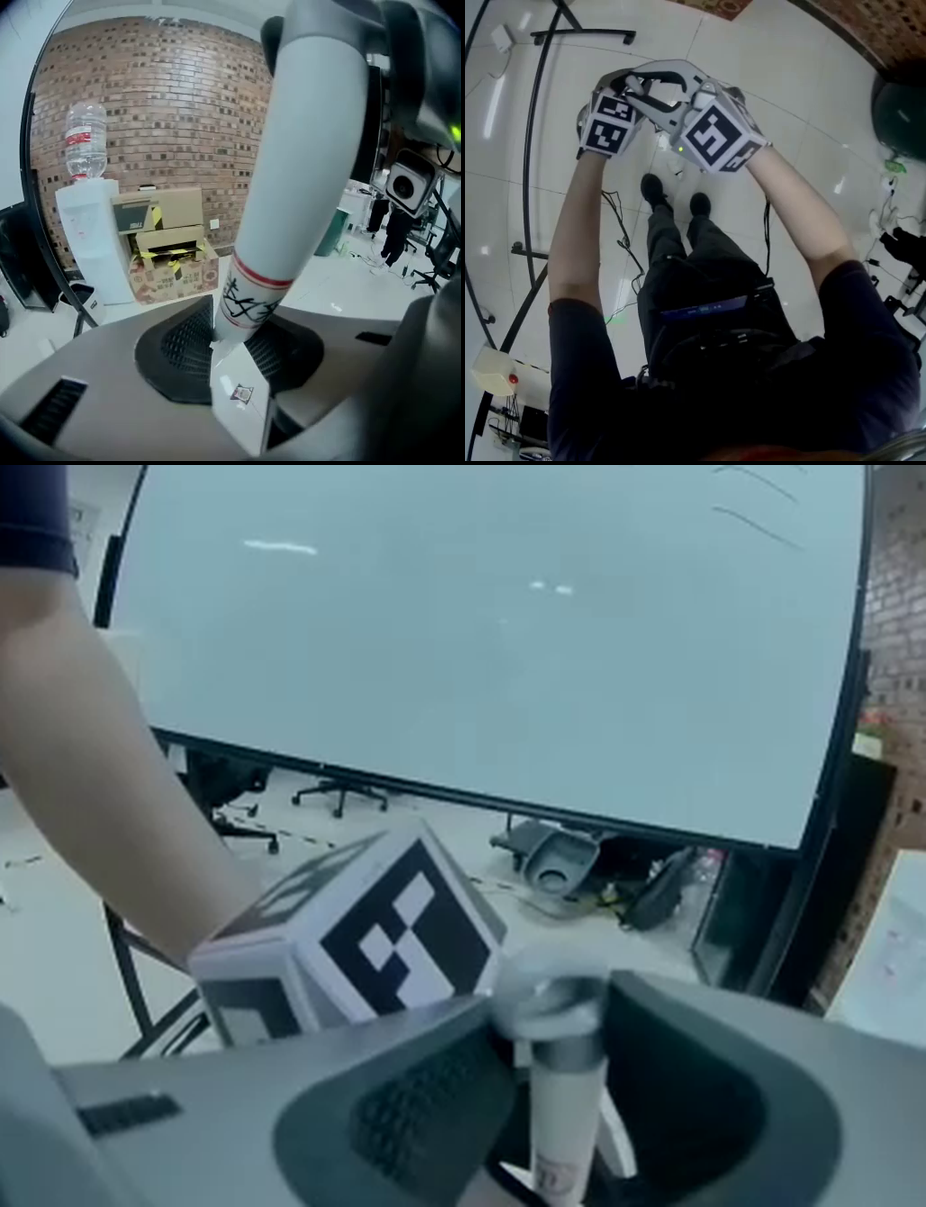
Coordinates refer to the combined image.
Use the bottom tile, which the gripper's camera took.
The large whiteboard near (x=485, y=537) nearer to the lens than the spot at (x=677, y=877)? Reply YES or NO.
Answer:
YES.
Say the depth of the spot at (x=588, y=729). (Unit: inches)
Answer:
17.6 inches or so.
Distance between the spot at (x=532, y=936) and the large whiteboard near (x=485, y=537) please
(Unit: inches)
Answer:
The distance is about 60.9 inches.
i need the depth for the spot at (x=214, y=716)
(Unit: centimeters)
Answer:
54.2 centimeters or so.
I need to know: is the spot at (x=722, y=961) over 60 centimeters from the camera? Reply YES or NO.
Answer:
YES.
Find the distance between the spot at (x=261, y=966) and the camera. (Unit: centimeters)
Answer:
Around 9.1 centimeters.
